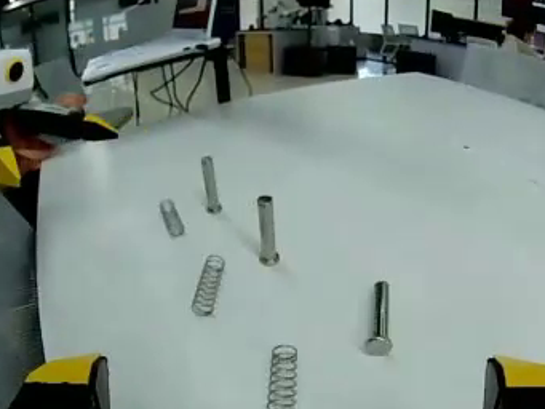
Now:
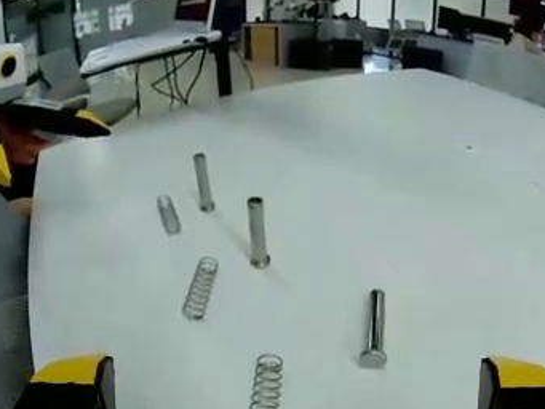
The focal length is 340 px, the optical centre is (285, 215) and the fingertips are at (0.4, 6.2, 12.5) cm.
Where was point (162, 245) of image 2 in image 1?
[166, 246]
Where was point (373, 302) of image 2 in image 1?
[377, 294]
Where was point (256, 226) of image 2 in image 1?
[266, 224]
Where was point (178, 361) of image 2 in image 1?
[189, 357]
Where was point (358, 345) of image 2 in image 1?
[364, 335]
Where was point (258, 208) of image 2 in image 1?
[267, 206]
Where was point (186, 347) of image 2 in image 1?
[190, 344]
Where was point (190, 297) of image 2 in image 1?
[199, 294]
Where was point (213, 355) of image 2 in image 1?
[221, 351]
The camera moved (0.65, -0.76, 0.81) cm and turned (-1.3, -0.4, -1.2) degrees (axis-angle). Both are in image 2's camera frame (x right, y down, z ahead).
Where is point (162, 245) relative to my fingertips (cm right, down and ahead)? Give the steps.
In image 1: (166, 246)
Lens distortion: small
With the camera's turn undone = (166, 246) rotated by (1.3, 0.4, 1.2) degrees = (168, 236)
Shift in y = 236 − 245 = -9 px, too small to triangulate
Estimated depth ≈ 29.3 cm
Right of the camera ≈ -11.2 cm
Down from the camera ≈ 2.7 cm
From the fingertips = (right, down, depth) − fingertips = (-11.2, 2.7, 29.3) − (0.4, 6.2, 12.5) = (-11.6, -3.5, 16.8) cm
Between the fingers? no
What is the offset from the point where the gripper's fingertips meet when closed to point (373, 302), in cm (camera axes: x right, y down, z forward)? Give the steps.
In image 1: (377, 294)
Lens distortion: too large to triangulate
Estimated depth ≈ 22.7 cm
Right of the camera ≈ 6.1 cm
Down from the camera ≈ 6.1 cm
From the fingertips = (right, down, depth) − fingertips = (6.1, 6.1, 22.7) − (0.4, 6.2, 12.5) = (5.7, -0.1, 10.2) cm
Between the fingers? no
